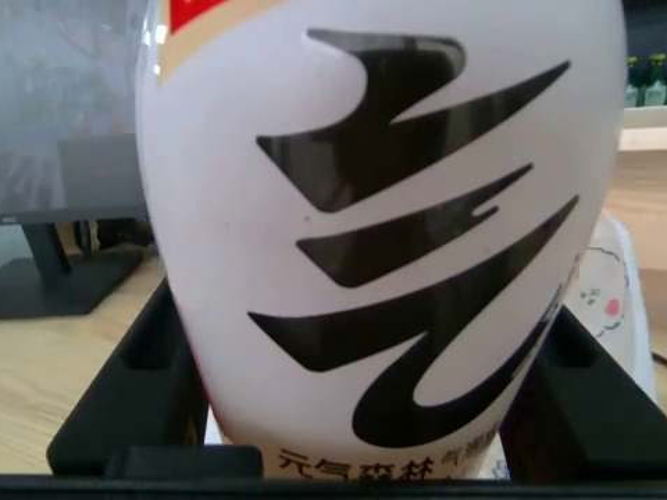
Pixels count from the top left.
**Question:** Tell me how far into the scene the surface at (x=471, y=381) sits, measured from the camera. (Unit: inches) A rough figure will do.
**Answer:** Maybe 3 inches.

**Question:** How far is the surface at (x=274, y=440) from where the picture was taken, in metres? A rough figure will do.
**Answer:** Looks like 0.08 metres.

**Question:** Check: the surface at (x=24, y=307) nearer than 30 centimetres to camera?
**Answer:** nope

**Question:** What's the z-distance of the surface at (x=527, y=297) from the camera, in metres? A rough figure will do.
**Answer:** That's 0.07 metres.

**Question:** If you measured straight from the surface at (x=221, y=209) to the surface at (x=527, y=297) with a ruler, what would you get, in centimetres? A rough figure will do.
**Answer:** Approximately 5 centimetres.

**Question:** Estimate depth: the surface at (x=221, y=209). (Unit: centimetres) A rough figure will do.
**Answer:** Its depth is about 6 centimetres.

